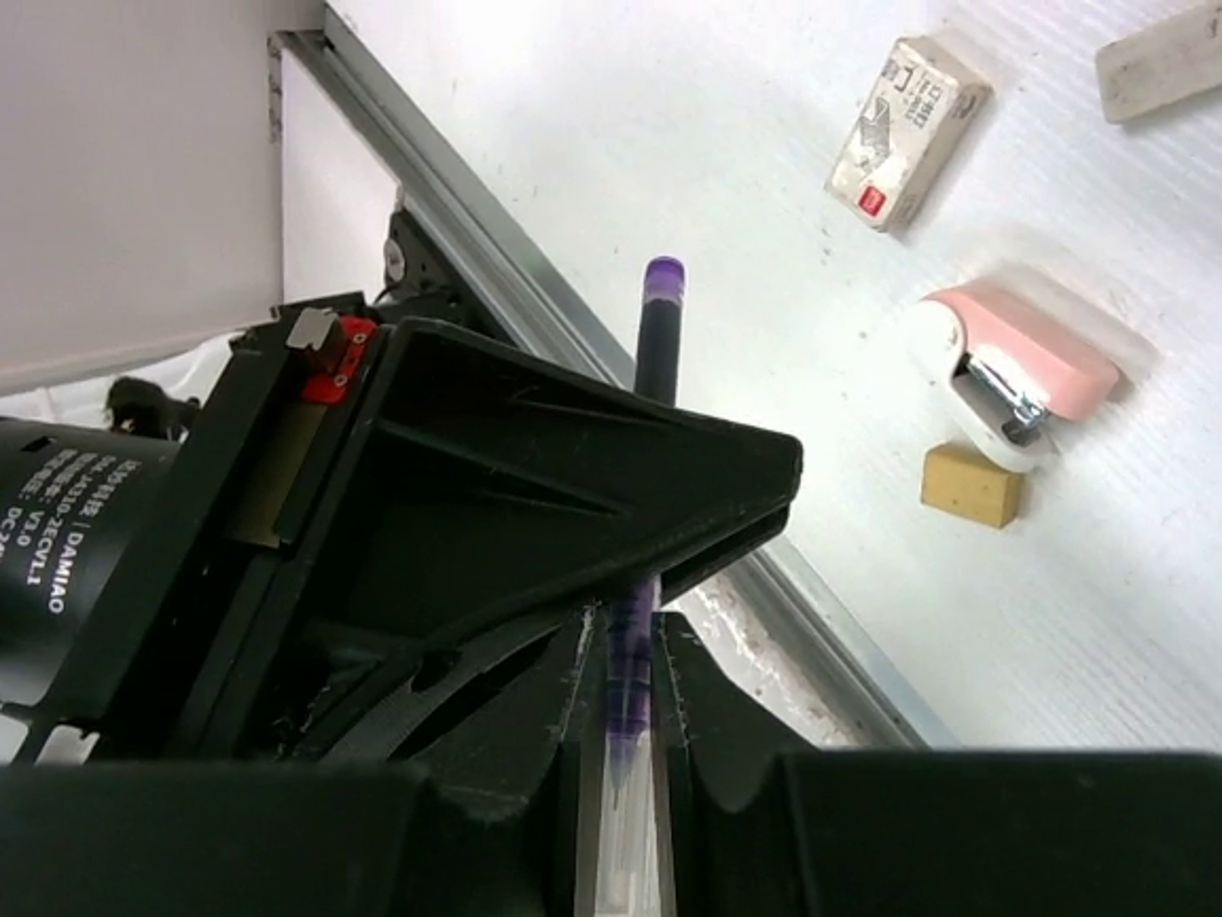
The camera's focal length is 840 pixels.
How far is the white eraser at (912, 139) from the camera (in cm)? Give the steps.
Actual size ≈ 3.3 cm
Endpoints: (863, 109), (945, 160)
Size in the image = √((945 - 863)² + (160 - 109)²) = 97 px
Distance from the camera = focal length × actual size / size in the image = 840 × 3.3 / 97 = 28.6 cm
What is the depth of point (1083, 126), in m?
0.24
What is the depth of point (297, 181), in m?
0.71
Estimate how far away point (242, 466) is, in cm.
13.6
